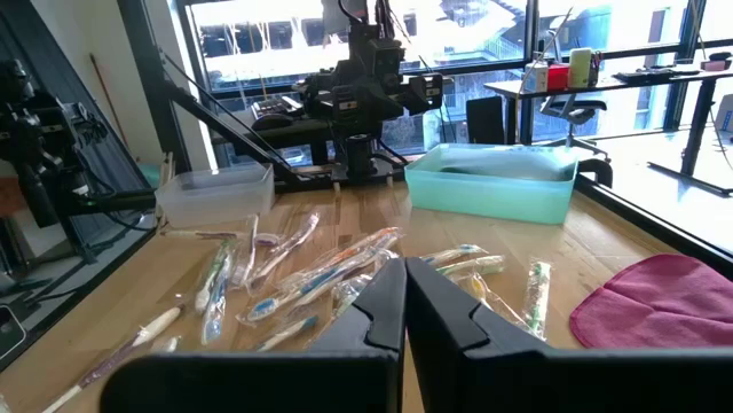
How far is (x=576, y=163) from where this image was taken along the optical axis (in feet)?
1.862

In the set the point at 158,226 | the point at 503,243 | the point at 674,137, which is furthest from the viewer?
the point at 674,137

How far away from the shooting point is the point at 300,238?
1.774ft

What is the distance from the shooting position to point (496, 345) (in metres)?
0.058

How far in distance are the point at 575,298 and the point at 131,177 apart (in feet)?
10.591

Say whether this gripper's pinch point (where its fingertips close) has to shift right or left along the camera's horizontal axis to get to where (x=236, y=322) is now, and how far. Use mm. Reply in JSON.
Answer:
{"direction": "left", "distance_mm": 152}

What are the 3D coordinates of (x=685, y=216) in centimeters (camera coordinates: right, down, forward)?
(191.2, 6.8, 226.1)

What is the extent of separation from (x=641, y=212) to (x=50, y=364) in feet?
2.268

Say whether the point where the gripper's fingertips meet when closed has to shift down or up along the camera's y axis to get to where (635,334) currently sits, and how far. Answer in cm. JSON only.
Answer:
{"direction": "down", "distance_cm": 9.0}

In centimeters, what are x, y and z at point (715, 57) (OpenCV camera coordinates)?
(226.5, -97.9, 245.1)

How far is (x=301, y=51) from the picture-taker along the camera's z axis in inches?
131.46

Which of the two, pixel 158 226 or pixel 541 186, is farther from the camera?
pixel 158 226

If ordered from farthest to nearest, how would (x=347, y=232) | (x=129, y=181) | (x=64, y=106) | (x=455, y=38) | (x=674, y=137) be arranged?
(x=674, y=137) > (x=455, y=38) > (x=129, y=181) > (x=64, y=106) > (x=347, y=232)

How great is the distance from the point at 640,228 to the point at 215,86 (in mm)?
3600

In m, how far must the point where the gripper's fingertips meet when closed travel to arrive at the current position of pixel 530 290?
0.320

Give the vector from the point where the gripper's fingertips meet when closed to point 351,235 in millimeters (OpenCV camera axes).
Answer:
(-45, 26, 435)

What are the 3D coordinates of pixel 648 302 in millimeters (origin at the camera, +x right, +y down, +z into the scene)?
(254, 90, 341)

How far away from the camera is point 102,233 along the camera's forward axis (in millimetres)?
2558

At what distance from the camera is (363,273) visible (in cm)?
43.3

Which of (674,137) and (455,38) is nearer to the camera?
(455,38)

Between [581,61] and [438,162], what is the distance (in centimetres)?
201.9

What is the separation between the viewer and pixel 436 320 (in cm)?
7.0

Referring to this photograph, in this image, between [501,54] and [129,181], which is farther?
[501,54]

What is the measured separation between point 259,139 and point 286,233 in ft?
1.831

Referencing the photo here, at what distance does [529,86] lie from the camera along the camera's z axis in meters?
2.341

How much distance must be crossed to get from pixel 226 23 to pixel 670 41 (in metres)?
4.154

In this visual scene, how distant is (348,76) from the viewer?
2.093 ft
